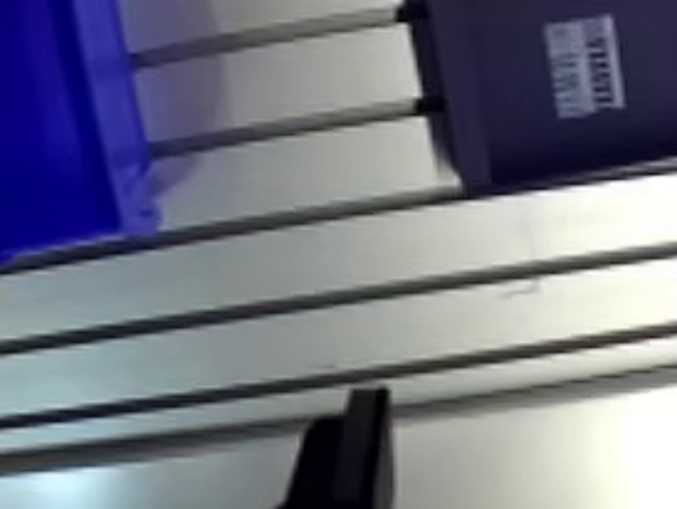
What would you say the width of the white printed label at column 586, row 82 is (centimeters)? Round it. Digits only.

4

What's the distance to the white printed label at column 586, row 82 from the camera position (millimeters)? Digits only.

482

